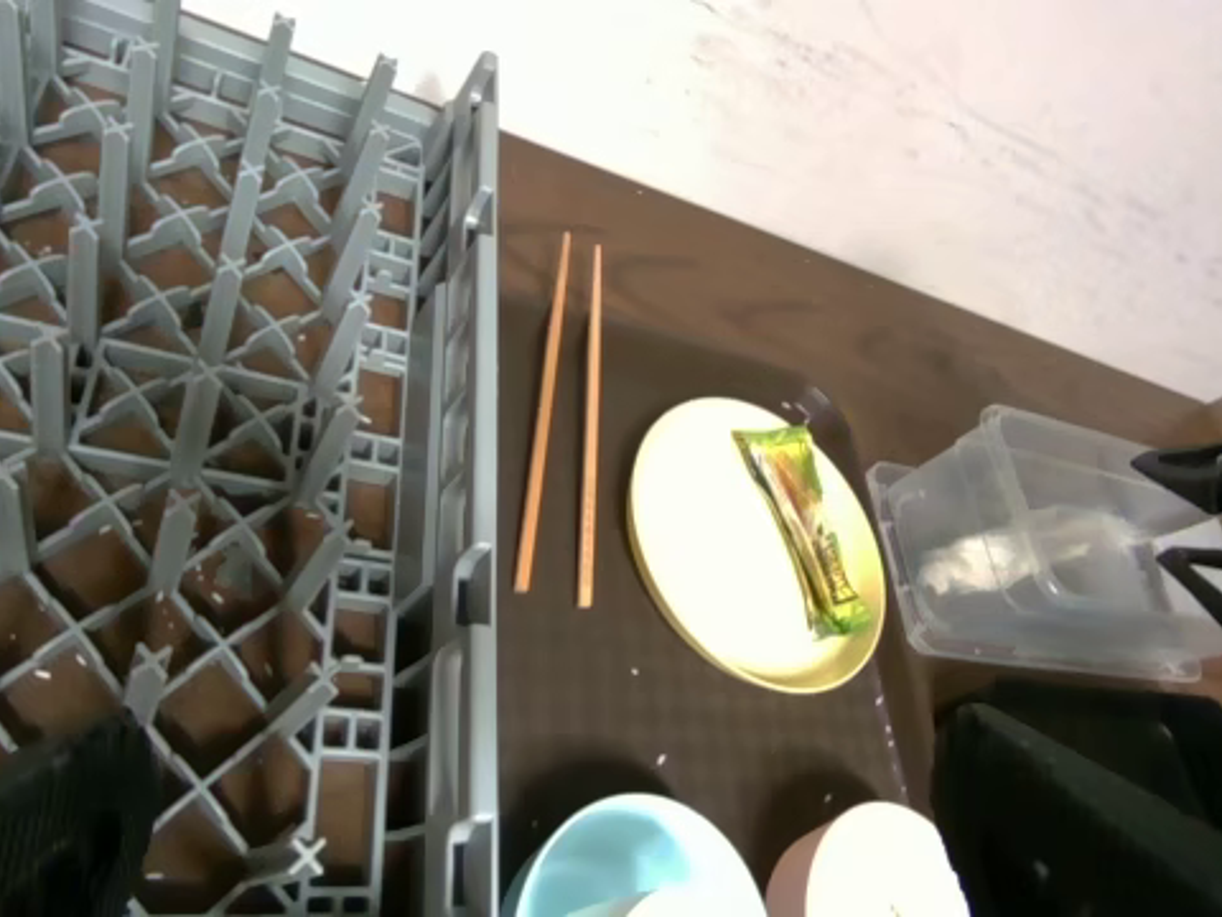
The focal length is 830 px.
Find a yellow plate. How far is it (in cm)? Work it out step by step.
Position in the image: (706, 536)
Edges: (667, 416), (843, 680)
Span in pixels = √((843 − 667)² + (680 − 416)²) = 317 px
Physical span ≈ 18.2 cm
Distance from the camera = focal length × physical span / span in pixels = 830 × 18.2 / 317 = 47.7 cm
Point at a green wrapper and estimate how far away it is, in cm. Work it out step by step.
Position in the image: (777, 449)
Edges: (770, 430), (850, 631)
Span in pixels = √((850 − 770)² + (631 − 430)²) = 216 px
Physical span ≈ 13.1 cm
Distance from the camera = focal length × physical span / span in pixels = 830 × 13.1 / 216 = 50.3 cm
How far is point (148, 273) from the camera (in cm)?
40.1
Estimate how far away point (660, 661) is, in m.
0.438
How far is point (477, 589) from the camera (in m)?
0.314
